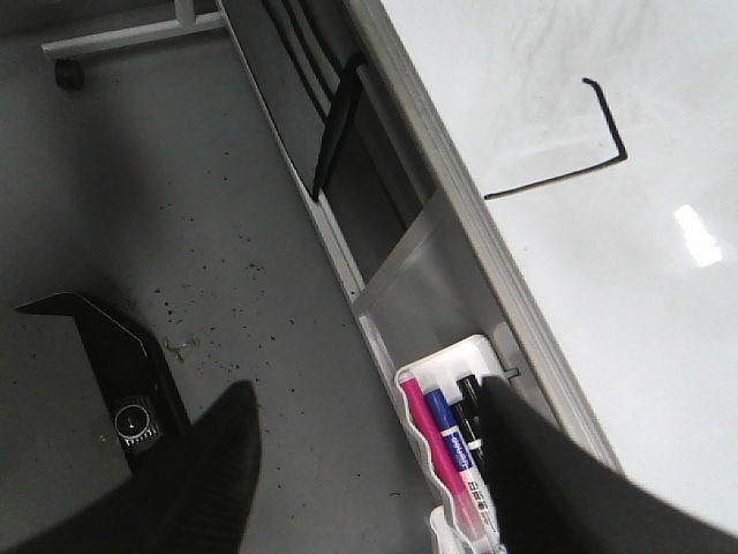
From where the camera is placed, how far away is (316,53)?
54.0cm

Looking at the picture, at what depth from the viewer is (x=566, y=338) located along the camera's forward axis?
1.002 ft

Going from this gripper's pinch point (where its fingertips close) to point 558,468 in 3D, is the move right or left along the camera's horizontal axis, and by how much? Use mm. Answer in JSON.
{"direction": "right", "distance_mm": 25}

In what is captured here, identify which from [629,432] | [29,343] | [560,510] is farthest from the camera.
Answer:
[29,343]

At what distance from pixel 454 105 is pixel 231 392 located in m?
0.27

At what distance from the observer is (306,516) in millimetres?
1006

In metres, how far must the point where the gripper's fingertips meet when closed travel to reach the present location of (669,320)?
0.22

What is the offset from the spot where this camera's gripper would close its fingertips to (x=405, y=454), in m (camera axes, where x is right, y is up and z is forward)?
(0.059, -0.327, 0.958)

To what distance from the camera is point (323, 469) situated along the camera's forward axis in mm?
1036

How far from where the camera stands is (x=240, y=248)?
1.14 metres

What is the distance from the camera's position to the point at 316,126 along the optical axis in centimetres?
61.2

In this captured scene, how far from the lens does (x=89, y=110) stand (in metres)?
1.17

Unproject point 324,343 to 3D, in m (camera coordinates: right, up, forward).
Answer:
(-0.096, -0.154, 1.109)

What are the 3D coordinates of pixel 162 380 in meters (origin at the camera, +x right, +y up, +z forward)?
(-0.355, -0.193, 0.952)

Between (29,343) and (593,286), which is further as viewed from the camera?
(29,343)

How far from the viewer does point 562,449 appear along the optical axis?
0.275ft

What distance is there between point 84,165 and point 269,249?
397 mm

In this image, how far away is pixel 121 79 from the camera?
3.953 ft

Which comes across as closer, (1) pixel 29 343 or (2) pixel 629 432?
(2) pixel 629 432

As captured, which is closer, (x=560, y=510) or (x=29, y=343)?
(x=560, y=510)

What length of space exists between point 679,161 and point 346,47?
30.6 centimetres

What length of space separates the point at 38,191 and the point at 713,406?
1.17 metres

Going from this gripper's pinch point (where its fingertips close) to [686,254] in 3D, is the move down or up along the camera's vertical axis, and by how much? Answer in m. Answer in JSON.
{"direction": "up", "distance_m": 0.037}

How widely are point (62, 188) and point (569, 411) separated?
1093 mm

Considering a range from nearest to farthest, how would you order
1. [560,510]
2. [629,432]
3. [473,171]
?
[560,510], [629,432], [473,171]

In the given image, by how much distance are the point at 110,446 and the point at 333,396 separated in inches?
16.19

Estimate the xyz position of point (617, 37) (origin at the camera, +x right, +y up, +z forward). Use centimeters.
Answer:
(12.1, 11.3, 28.4)
